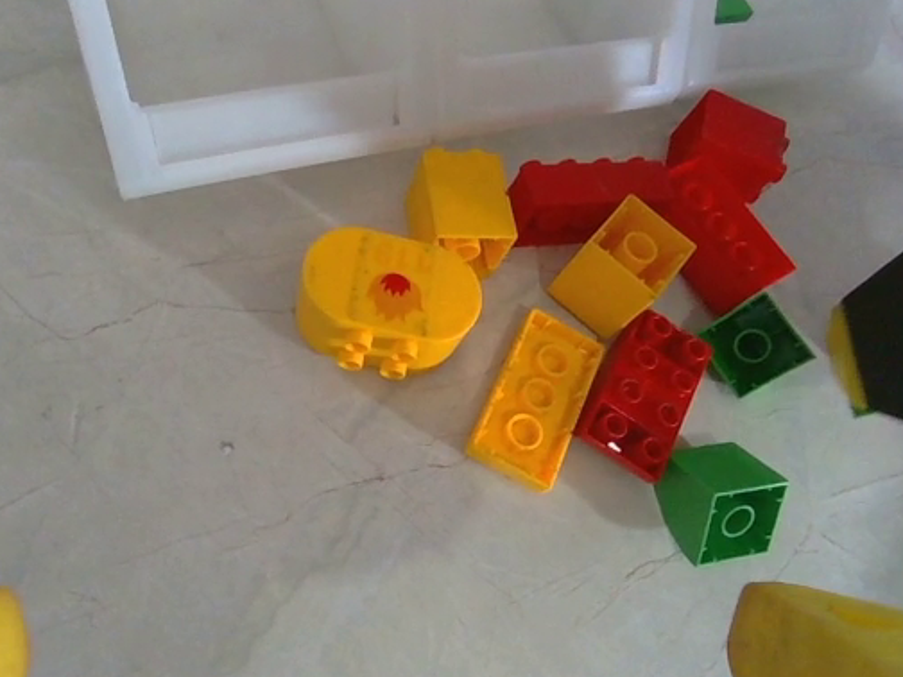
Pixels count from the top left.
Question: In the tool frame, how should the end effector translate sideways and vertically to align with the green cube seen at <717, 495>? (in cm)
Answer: 11.6 to the right, then 7.2 down

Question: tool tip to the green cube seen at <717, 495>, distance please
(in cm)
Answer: 18.4

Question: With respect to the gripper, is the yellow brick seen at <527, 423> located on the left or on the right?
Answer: right

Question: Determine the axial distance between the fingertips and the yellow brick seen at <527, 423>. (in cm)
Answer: 15.1

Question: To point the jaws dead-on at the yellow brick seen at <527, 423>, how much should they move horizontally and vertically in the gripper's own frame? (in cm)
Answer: 5.6 to the right, then 6.0 down

